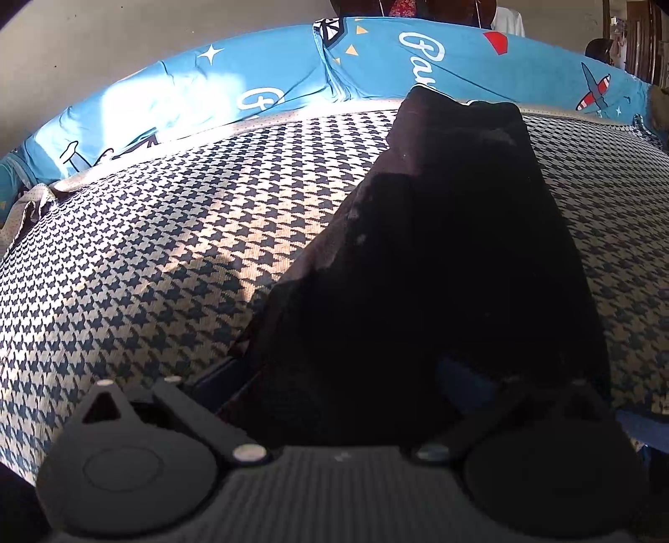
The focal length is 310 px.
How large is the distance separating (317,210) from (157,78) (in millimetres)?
432

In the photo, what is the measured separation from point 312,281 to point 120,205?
0.329 meters

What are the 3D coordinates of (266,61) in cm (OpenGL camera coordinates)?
(-12.3, 37.0, -39.8)

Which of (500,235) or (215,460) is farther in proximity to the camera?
(500,235)

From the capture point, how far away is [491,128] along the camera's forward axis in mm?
318

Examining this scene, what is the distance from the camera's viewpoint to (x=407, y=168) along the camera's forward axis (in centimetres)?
26.4

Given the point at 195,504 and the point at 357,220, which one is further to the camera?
the point at 357,220

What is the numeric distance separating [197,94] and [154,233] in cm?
30.3

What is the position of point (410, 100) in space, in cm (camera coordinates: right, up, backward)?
(9.4, 25.5, -36.0)

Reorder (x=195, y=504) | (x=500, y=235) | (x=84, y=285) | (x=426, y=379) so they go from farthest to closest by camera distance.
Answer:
(x=84, y=285)
(x=500, y=235)
(x=426, y=379)
(x=195, y=504)

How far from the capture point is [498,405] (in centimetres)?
7.5

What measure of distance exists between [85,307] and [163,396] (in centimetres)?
22.0

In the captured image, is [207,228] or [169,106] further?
[169,106]

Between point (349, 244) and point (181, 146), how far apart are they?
39.7cm

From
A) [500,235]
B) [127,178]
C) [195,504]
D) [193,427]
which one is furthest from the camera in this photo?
[127,178]

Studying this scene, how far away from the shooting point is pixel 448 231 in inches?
8.19

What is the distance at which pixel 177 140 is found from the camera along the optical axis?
42.3 cm

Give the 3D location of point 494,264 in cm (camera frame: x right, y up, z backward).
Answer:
(10.0, 1.6, -18.7)

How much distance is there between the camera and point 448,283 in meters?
0.180

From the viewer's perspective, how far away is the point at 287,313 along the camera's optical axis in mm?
164

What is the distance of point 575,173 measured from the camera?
295 mm

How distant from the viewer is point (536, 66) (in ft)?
1.384

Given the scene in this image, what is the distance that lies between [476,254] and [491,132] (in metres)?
0.220
